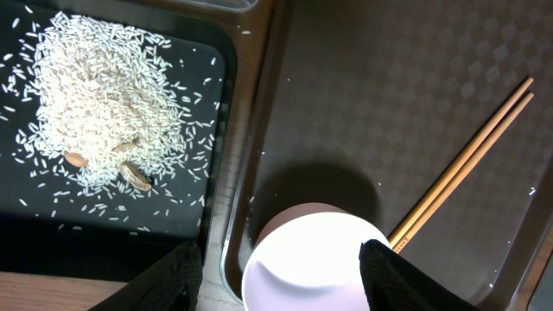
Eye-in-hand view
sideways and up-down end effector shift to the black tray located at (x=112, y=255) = left 5.1 in; down 3.7 in
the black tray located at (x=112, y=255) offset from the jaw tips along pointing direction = 3.5 in
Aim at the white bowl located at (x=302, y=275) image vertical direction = down
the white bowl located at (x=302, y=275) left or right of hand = right
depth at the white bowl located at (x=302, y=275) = 10.2 in
